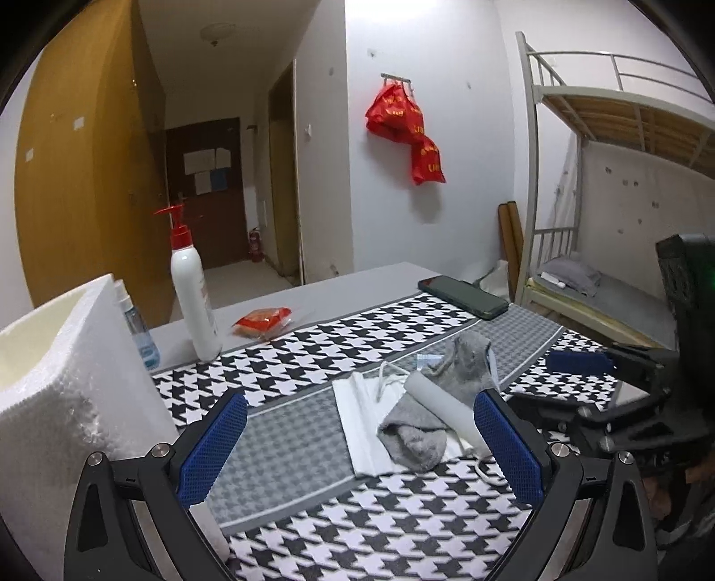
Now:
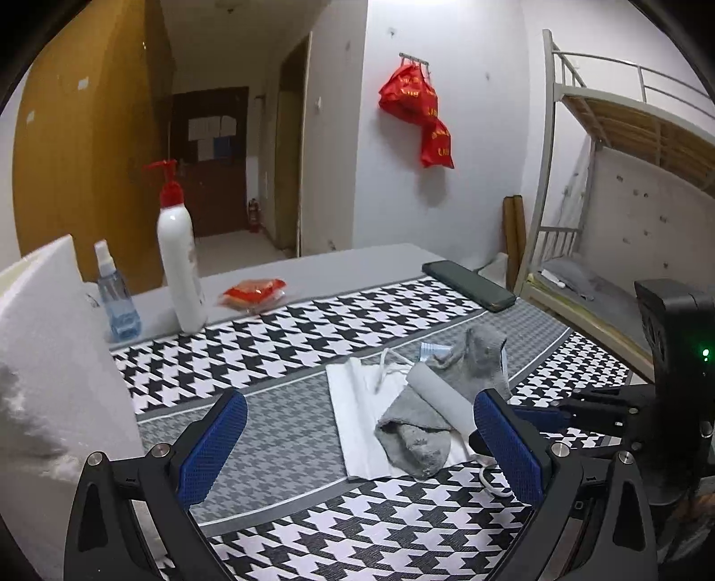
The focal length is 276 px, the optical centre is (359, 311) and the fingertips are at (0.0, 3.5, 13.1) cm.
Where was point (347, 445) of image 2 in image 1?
[354, 448]
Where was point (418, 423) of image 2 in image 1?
[415, 424]
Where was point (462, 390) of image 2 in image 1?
[454, 393]
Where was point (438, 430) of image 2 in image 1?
[434, 429]
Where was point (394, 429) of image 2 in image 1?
[394, 431]
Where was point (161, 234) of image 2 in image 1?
[175, 273]
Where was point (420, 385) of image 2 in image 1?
[416, 392]
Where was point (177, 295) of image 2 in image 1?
[193, 327]
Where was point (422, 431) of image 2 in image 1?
[418, 431]
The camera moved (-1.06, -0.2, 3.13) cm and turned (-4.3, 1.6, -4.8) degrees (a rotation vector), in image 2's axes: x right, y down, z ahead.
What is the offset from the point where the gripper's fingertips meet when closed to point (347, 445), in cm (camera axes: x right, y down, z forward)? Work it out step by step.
Match in image 1: (354, 448)
Lens distortion: small
With the camera's turn undone = (354, 448) rotated by (4.3, -1.6, 4.8) degrees = (336, 422)
Parallax in y = 422 − 445 = -23 px
Pixels from centre = 422 − 311 = 111 px
Depth = (focal length × move down − pixels from centre × move ahead) ÷ parallax = (276 × (-0.2) − 111 × 3.13) ÷ (-23) = (-55.2 − 347.43) ÷ (-23) = -402.63 ÷ (-23) = 17.5 cm
Right of the camera ≈ -0.8 cm
Down from the camera ≈ 9.3 cm
Offset = (right, down, depth) − fingertips = (-0.8, 9.3, 17.5) − (0.0, 3.5, 13.1) = (-0.8, 5.8, 4.4) cm
Would the fingertips close on that exact spot? no
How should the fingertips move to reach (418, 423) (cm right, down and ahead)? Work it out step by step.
Match in image 1: (415, 424)
Lens distortion: small
With the camera's turn undone = (415, 424) rotated by (4.3, -1.6, 4.8) degrees = (397, 404)
Parallax in x = 397 − 418 = -21 px
Pixels from centre = 397 − 359 = 38 px
Depth = (focal length × move right − pixels from centre × move ahead) ÷ parallax = (276 × (-1.06) − 38 × 3.13) ÷ (-21) = (-292.56 − 118.94) ÷ (-21) = -411.5 ÷ (-21) = 19.6 cm
Right of the camera ≈ 4.6 cm
Down from the camera ≈ 8.6 cm
Offset = (right, down, depth) − fingertips = (4.6, 8.6, 19.6) − (0.0, 3.5, 13.1) = (4.6, 5.1, 6.5) cm
Would the fingertips close on that exact spot? no
